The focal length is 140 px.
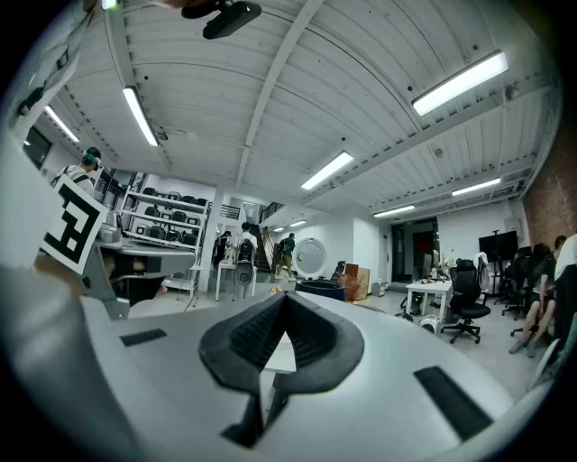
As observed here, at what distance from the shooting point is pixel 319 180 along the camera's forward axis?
2.320 m

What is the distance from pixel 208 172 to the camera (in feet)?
9.843

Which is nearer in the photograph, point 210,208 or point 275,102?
point 275,102

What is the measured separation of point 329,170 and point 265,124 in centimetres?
118.5

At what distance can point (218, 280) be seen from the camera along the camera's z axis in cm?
237.6

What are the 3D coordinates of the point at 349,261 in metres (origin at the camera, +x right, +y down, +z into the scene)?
(1.726, 0.992, 3.557)

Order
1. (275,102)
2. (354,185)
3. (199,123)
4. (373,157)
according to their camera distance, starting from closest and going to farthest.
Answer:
1. (275,102)
2. (199,123)
3. (373,157)
4. (354,185)

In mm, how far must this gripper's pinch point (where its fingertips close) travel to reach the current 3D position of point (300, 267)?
755

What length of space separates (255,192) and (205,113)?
2.246 metres

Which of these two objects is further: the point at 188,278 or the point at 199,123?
the point at 188,278

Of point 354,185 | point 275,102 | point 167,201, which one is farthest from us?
point 354,185

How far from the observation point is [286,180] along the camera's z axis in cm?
318.4

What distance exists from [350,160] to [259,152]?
1.485 metres

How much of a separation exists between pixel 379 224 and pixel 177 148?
6033 mm

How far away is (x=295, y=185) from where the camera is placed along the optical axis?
3339 millimetres

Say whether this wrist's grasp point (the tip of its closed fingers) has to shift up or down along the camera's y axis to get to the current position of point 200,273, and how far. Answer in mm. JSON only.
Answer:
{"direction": "down", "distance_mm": 1027}

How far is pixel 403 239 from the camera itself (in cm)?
425.1

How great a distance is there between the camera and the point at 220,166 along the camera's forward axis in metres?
2.744

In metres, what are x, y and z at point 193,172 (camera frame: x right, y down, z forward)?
(-2.358, -1.327, 2.881)

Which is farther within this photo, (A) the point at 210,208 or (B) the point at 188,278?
(A) the point at 210,208

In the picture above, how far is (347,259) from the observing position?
3626 millimetres

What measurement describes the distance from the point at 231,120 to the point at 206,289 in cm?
332.0

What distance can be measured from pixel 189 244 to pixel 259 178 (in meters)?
2.144

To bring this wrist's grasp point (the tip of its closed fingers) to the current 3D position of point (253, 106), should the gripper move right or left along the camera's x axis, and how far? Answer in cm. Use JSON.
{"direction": "left", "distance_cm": 43.6}

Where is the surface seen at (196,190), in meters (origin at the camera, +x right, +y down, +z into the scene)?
(-3.718, -1.434, 4.891)

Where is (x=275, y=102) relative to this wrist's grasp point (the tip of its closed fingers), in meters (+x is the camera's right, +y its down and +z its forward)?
(-0.146, -1.591, 1.241)

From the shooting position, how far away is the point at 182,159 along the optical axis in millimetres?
2439
